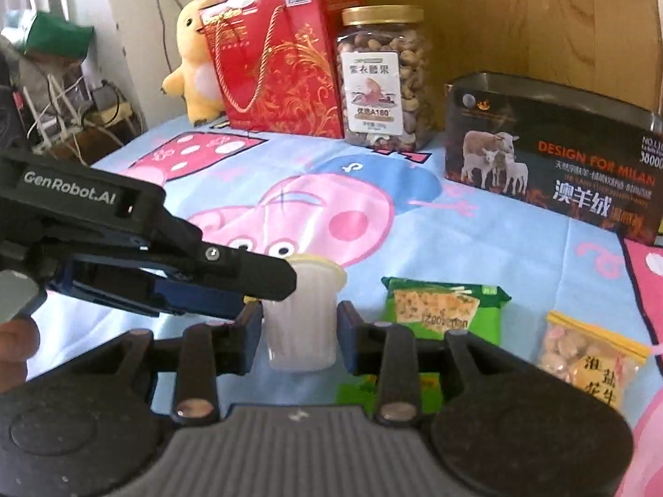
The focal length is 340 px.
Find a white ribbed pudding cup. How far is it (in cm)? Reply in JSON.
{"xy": [301, 324], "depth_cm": 13.1}
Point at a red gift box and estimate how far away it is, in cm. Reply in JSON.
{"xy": [280, 65], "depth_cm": 38.0}
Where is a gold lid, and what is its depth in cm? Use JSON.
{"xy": [383, 16], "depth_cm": 28.1}
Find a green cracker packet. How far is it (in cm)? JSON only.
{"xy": [444, 313], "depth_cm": 14.6}
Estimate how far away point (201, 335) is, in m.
0.085
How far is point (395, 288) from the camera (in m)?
0.165
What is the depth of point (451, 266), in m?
0.191
